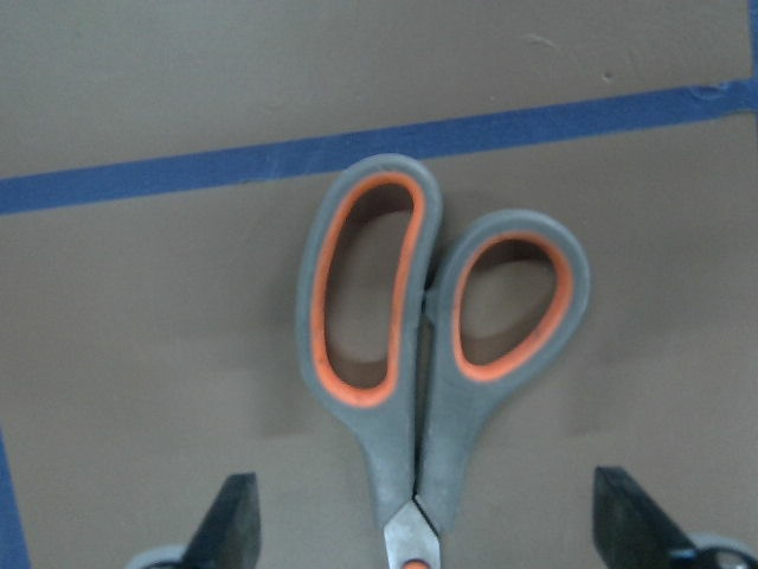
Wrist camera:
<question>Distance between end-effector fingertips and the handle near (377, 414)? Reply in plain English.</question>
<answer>About 2.7cm.</answer>
